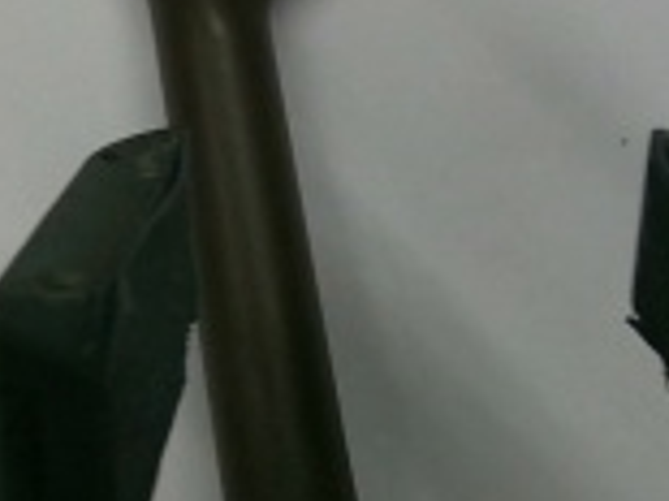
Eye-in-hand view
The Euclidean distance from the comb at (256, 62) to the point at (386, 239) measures 1.4 in.
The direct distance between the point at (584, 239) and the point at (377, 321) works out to 1.5 in.
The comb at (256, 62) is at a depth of 5.6 in.
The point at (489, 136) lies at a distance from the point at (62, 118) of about 2.8 in.
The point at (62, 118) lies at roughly 6.1 in from the camera.
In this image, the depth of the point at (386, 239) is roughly 6.2 in.
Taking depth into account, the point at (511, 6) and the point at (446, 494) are 3.3 in apart.
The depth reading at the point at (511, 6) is 6.4 in.
